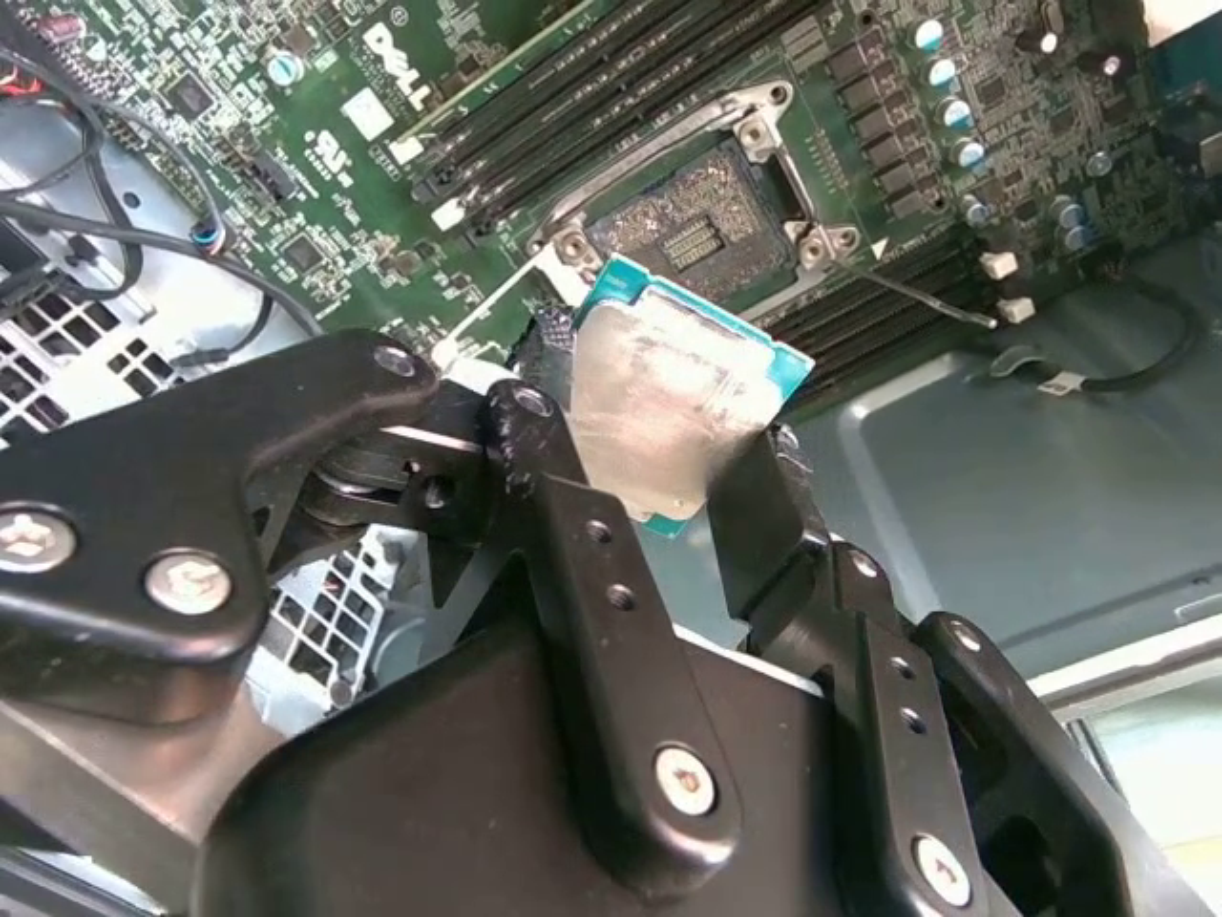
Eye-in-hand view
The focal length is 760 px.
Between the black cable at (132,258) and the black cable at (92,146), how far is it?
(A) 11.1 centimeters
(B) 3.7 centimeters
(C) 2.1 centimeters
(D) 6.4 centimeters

B

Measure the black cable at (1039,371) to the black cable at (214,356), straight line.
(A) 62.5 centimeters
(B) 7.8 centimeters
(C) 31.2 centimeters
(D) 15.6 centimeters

C

